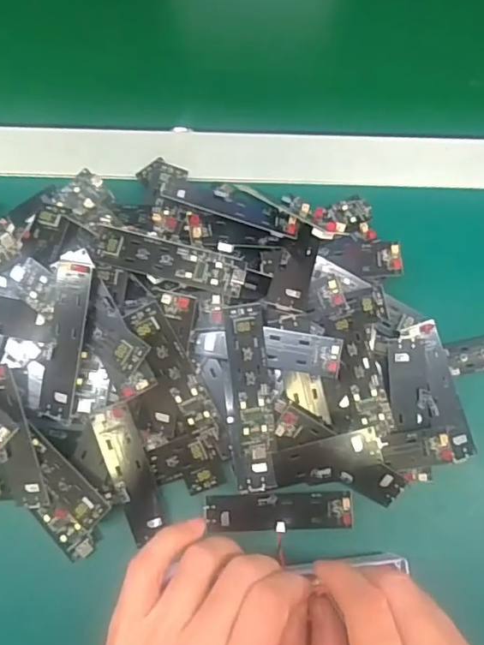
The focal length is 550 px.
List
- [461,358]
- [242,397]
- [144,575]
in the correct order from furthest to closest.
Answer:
[461,358] → [242,397] → [144,575]

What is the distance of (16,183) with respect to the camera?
40.2 centimetres

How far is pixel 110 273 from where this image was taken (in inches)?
12.80

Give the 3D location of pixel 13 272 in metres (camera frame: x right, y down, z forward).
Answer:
(-0.134, -0.029, 0.318)

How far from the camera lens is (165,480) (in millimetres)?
341

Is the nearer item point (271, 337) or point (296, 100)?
point (271, 337)

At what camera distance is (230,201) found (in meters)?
0.363

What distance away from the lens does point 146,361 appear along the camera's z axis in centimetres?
31.8

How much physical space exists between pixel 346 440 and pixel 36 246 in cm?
22.8

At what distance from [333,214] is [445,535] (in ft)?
0.744

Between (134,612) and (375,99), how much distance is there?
3.742 ft

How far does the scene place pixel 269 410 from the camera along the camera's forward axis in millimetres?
330

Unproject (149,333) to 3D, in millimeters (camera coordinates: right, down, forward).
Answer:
(-54, 6, 315)

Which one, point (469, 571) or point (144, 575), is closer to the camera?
point (144, 575)

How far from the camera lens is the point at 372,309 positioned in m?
0.342

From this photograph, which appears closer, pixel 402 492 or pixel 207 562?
pixel 207 562

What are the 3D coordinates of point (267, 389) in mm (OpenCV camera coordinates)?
(16, 41, 332)

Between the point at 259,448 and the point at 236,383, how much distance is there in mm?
42

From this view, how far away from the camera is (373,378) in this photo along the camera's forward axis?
0.346 m

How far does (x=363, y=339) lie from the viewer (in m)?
0.346

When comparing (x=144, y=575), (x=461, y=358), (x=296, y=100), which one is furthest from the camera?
(x=296, y=100)

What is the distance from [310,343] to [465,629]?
0.652ft

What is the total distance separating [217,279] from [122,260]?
0.194 ft
